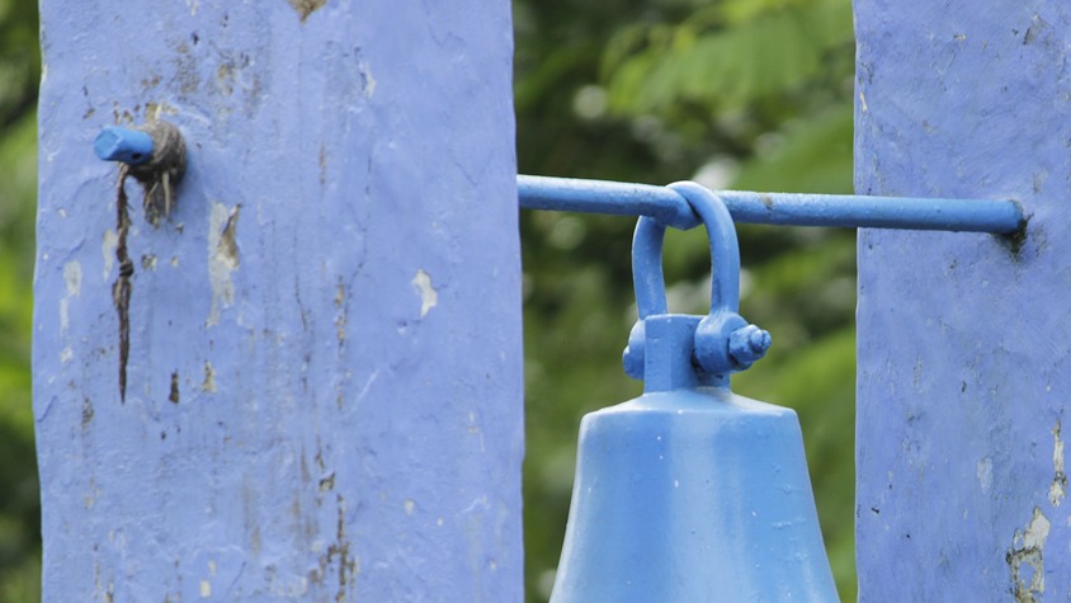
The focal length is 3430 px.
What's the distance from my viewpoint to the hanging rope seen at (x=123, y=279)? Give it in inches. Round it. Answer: 66 inches.
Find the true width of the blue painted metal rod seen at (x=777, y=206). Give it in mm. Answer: 17 millimetres.
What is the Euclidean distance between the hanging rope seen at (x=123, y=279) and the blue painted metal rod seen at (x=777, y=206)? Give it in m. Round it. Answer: 0.42 metres.
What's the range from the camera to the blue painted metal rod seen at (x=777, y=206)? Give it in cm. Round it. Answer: 195 centimetres.
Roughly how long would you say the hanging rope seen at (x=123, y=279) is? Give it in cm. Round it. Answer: 11 centimetres.
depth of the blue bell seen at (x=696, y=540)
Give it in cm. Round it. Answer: 192 centimetres.
